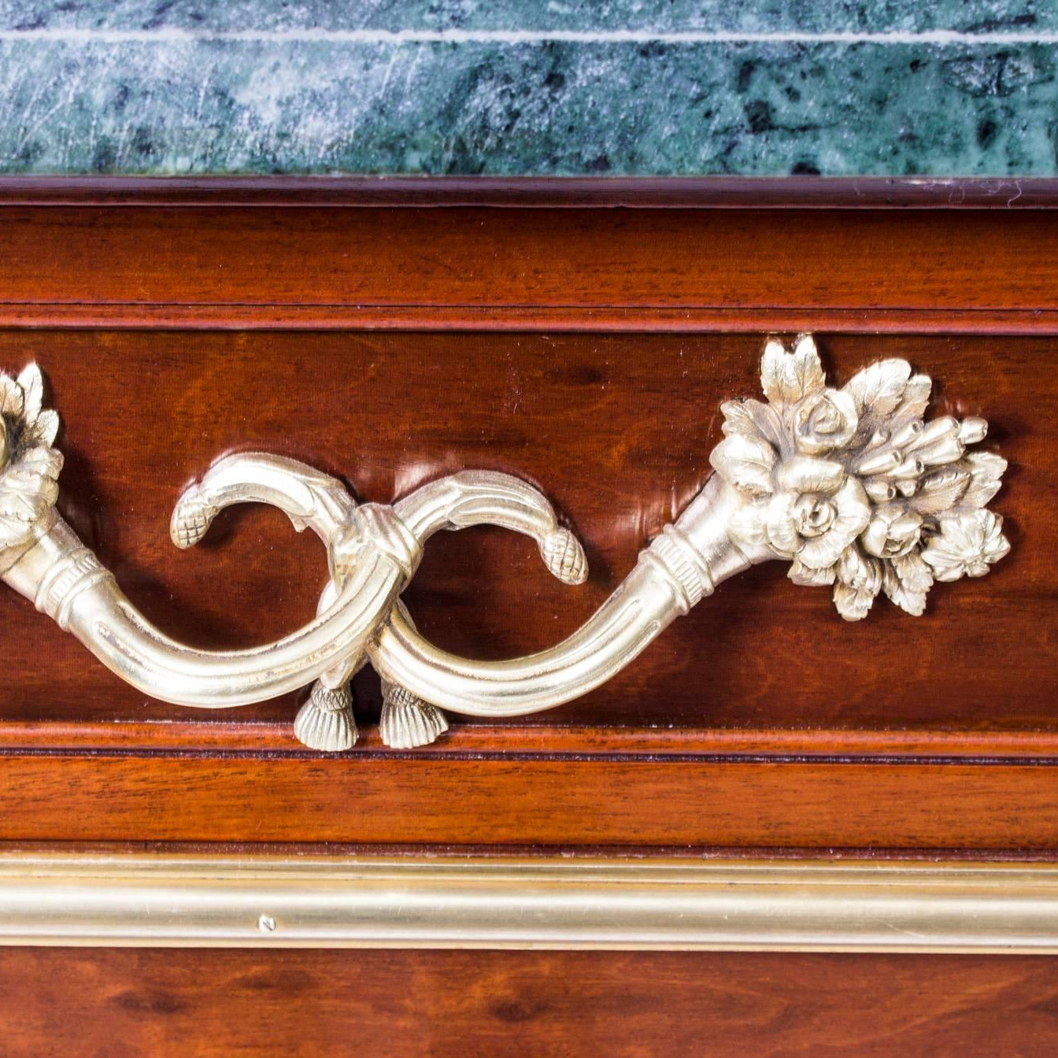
### camera to the knotted ribbon casting distance pls
(Unit: centimeters) Round it. Leave out the unit.
28

### What's the z-distance of the gilded flower at 858,480 from the camera? (Unit: centimeters) Round it. Leave out the unit.
28

### How wide is the gilded flower at 858,480, so I know how far to open the claw? (Unit: centimeters) Round it. Leave out the unit.
6

